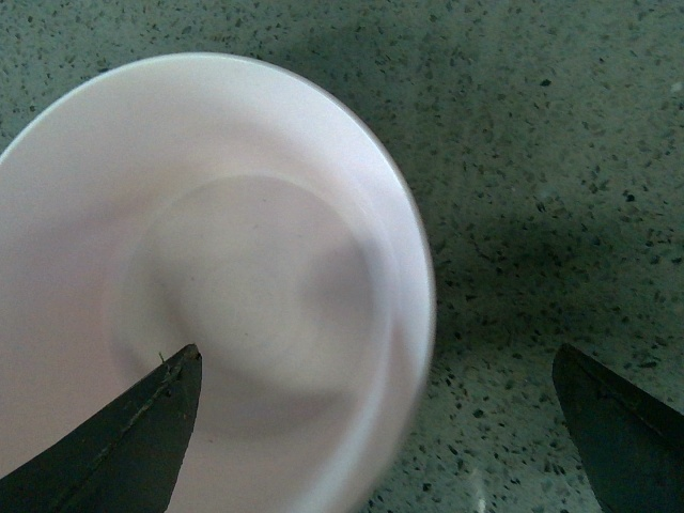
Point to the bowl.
(129,160)

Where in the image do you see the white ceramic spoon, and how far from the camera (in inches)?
The camera can't see the white ceramic spoon from here.

